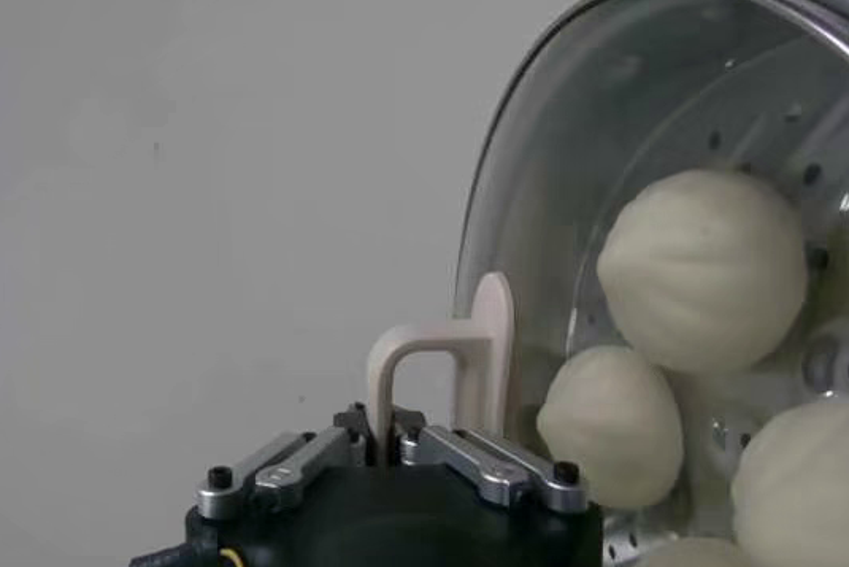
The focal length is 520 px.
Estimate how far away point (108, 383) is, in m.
0.492
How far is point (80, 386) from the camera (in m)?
0.492
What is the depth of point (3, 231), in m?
0.476
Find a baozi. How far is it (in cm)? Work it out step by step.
Position in the image: (702, 267)
Endpoints: (652, 363), (757, 180)
Span in pixels = √((757 − 652)² + (363 − 180)²) = 211 px
Actual span ≈ 7.5 cm
Distance from the camera = focal length × actual span ÷ span in pixels = 520 × 7.5 ÷ 211 = 18.5 cm
